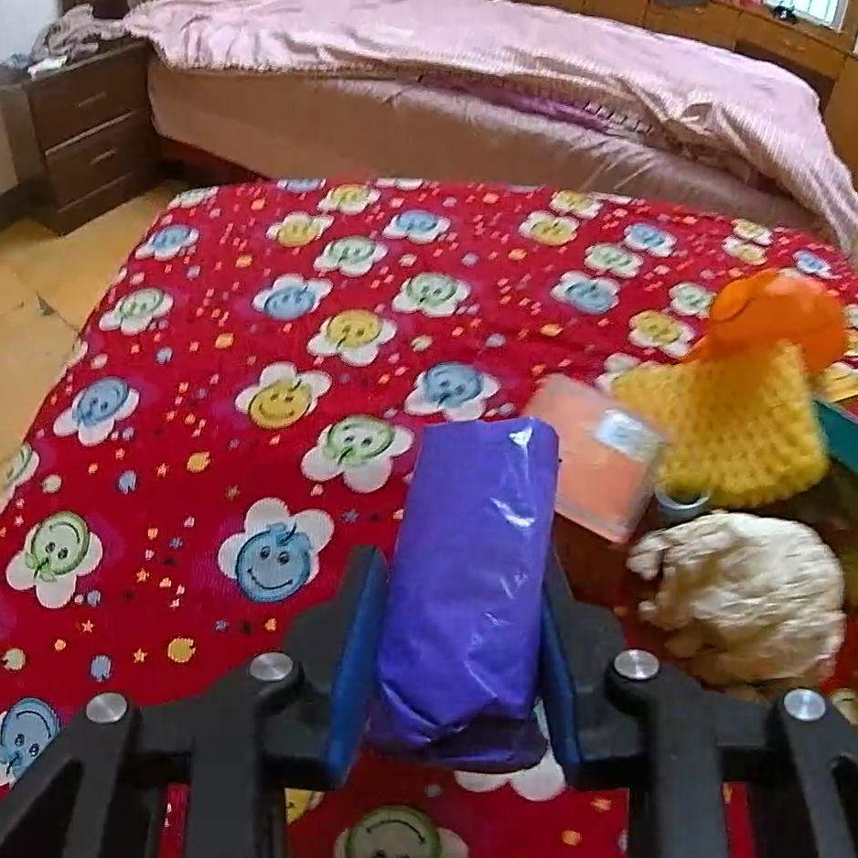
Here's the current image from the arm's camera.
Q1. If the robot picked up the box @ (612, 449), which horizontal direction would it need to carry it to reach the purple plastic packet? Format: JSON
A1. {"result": "left"}

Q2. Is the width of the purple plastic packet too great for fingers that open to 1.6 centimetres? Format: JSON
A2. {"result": true}

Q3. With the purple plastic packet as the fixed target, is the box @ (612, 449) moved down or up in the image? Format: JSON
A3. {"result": "down"}

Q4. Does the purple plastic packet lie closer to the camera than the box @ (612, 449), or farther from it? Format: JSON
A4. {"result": "closer"}

